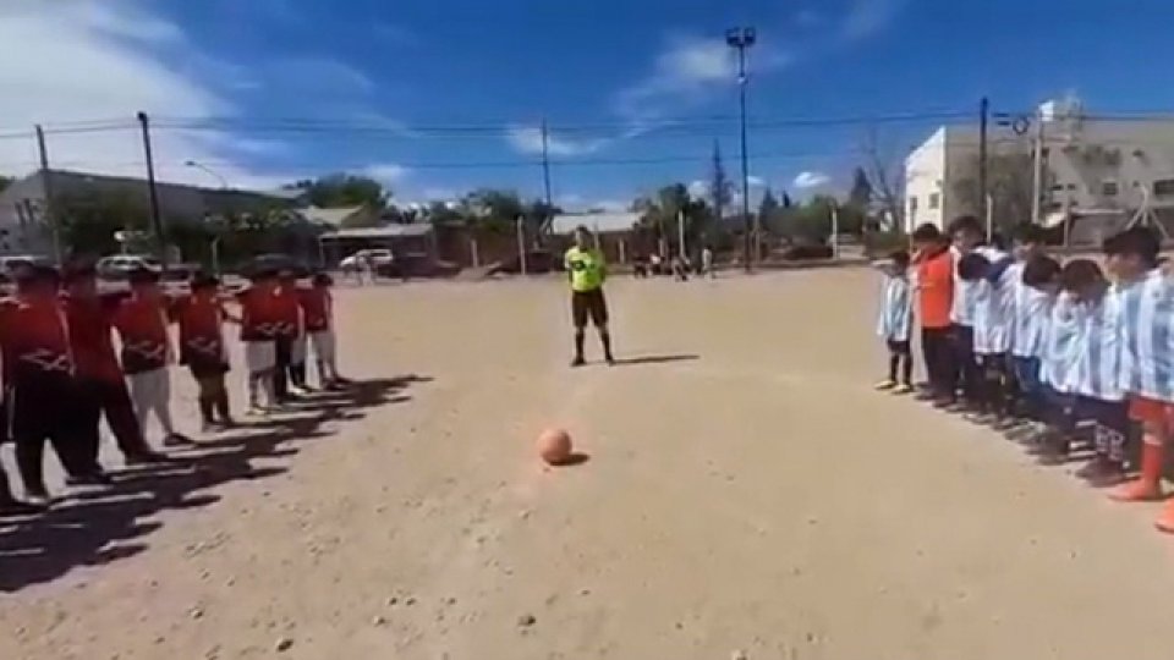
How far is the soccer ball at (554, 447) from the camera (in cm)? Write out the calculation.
Opposite edges: (554, 428), (554, 465)
Real span: about 25.1 cm
Apparent span = 465 - 428 = 37 px
Focal length: about 880 px
Distance from the camera = focal length * real span / apparent span = 880 * 25.1 / 37 = 597.0 cm
